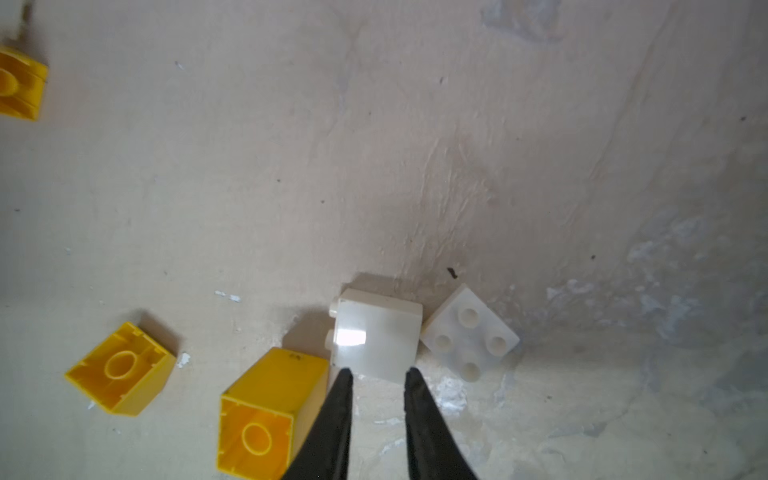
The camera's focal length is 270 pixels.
I need the offset from my fingertips to the yellow brick @ 266,407 along my own left/right, up/down and forward/back axes. Left by 4.3 centimetres; down by 1.4 centimetres; forward by 0.4 centimetres
closer to the fingers: the cream brick @ 378,336 or the studded white brick @ 469,338 The cream brick
